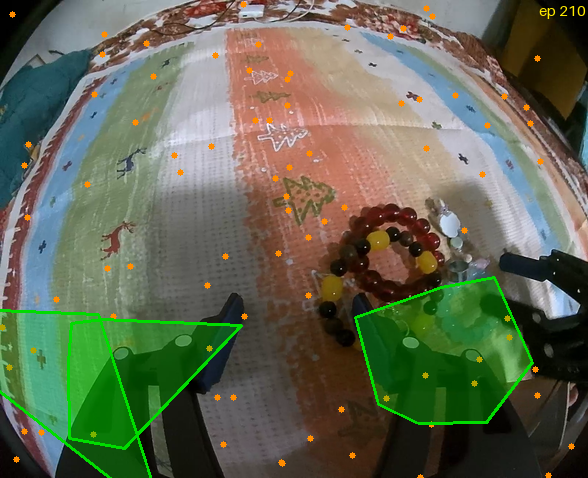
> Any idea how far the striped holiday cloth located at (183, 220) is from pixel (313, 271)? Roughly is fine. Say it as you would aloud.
Nine centimetres
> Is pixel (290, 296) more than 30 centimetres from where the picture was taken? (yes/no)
No
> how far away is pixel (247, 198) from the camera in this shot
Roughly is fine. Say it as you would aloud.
Fifteen centimetres
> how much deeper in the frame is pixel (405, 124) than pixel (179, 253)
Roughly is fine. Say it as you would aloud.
Seven centimetres
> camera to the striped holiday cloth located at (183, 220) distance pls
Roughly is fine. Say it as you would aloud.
Fourteen centimetres
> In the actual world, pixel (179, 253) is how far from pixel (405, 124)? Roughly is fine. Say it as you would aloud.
Twenty-five centimetres
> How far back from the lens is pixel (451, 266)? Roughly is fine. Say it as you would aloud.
Fourteen centimetres
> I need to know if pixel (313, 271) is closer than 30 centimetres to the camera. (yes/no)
Yes
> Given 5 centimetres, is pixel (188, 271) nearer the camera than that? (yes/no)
No
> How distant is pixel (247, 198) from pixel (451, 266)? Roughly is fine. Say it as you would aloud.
Fifteen centimetres
